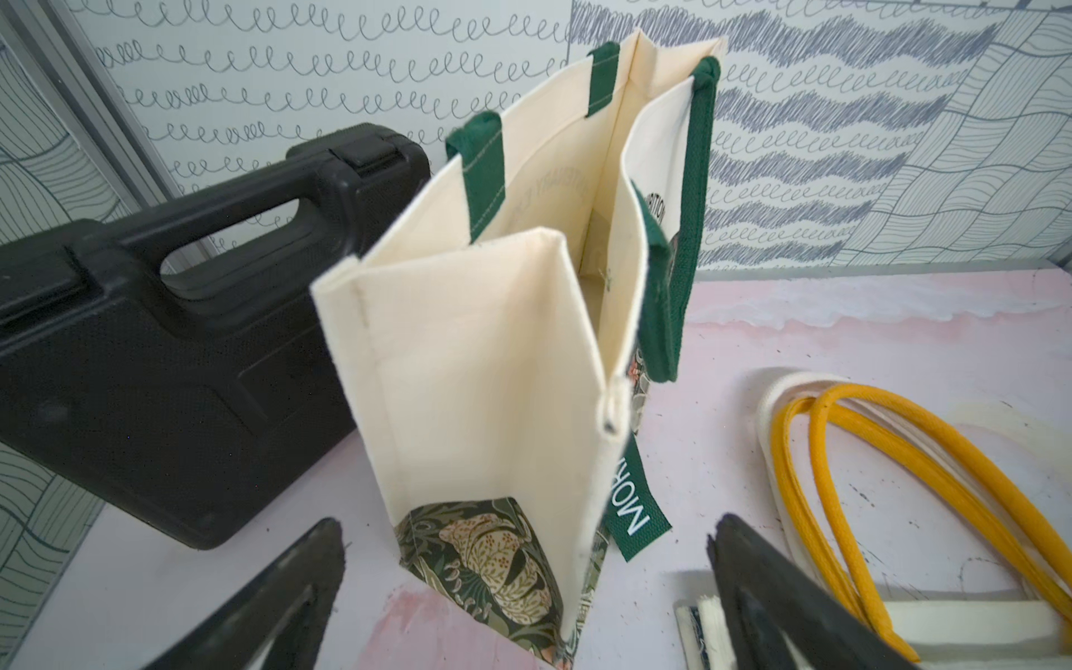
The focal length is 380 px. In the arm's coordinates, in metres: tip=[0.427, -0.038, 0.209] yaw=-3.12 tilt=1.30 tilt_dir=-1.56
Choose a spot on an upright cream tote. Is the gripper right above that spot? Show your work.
Upright cream tote: pixel (482, 359)
Where the gripper would land: (518, 668)
Error right in the picture ≈ -0.015 m
Error up in the picture ≈ 0.045 m
Picture right, in the arm's axes = (cos(yaw), sin(yaw)) = (cos(-3.12), sin(-3.12)) = (-1.000, -0.022)
Picture up, in the arm's axes = (-sin(yaw), cos(yaw)) = (0.022, -1.000)
Move = error right × picture right + error up × picture up = -0.015 × (-1.000, -0.022) + 0.045 × (0.022, -1.000) = (0.016, -0.045) m
Goal = tip + move = (0.427, -0.038) + (0.016, -0.045) = (0.443, -0.083) m
Length of the move = √(0.016² + (-0.045)²) = 0.048 m
Lined up (within 0.02 m)? 0.048 ≥ 0.02, so no
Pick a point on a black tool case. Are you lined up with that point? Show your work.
Black tool case: pixel (146, 377)
Where the gripper would land: (518, 668)
Error right in the picture ≈ -0.172 m
Error up in the picture ≈ 0.076 m
Picture right, in the arm's axes = (cos(yaw), sin(yaw)) = (cos(-3.12), sin(-3.12)) = (-1.000, -0.022)
Picture up, in the arm's axes = (-sin(yaw), cos(yaw)) = (0.022, -1.000)
Move = error right × picture right + error up × picture up = -0.172 × (-1.000, -0.022) + 0.076 × (0.022, -1.000) = (0.174, -0.072) m
Goal = tip + move = (0.427, -0.038) + (0.174, -0.072) = (0.601, -0.110) m
Length of the move = √(0.174² + (-0.072)²) = 0.188 m
Lined up (within 0.02 m)? 0.188 ≥ 0.02, so no
